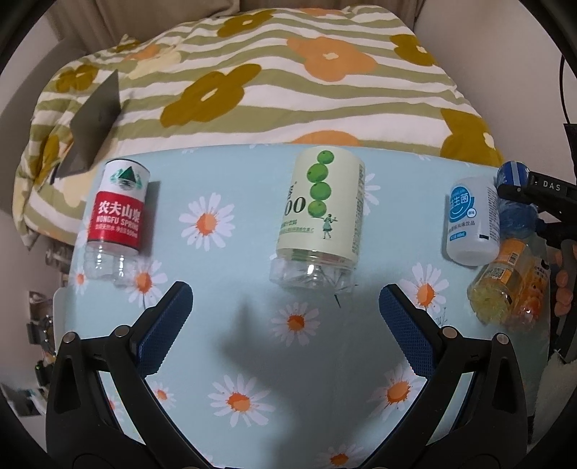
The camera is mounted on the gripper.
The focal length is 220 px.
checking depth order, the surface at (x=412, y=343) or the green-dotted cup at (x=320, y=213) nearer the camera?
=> surface at (x=412, y=343)
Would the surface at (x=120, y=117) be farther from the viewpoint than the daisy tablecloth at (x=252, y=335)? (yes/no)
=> yes
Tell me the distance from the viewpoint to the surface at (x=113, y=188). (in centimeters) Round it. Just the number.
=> 17
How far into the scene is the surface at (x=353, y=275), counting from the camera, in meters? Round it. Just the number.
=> 0.19
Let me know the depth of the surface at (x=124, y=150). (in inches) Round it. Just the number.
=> 19
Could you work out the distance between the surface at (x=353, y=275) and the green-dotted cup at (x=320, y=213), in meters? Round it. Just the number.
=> 0.08
